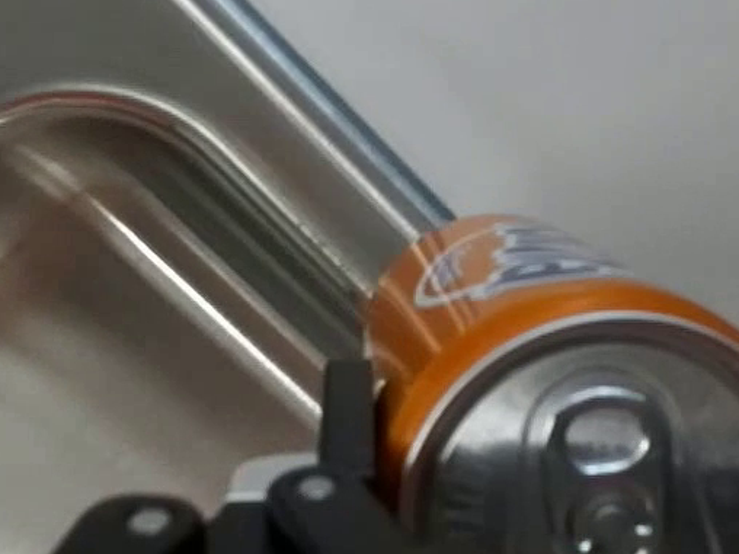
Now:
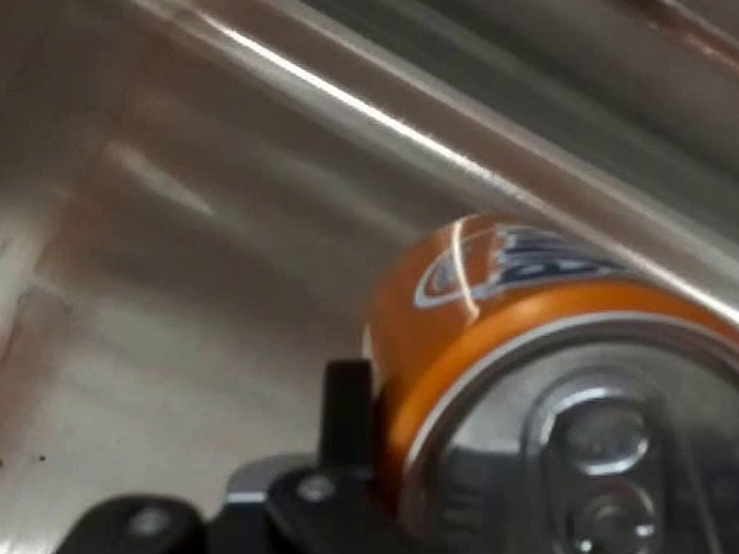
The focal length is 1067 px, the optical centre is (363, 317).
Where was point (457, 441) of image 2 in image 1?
moved
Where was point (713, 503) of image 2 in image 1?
moved
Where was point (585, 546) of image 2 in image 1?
moved
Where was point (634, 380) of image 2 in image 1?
moved
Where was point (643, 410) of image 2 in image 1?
moved
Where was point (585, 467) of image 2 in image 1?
moved
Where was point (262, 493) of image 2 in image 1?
on the gripper
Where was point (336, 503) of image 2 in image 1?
on the gripper
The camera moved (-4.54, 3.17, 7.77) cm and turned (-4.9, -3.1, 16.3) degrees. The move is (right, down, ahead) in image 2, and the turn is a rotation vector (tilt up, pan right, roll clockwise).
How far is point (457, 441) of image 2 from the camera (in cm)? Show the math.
Match in image 1: it moved, so can't triangulate
Depth ≈ 14.0 cm
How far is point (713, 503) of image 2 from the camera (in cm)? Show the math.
Match in image 1: it moved, so can't triangulate
Depth ≈ 14.2 cm
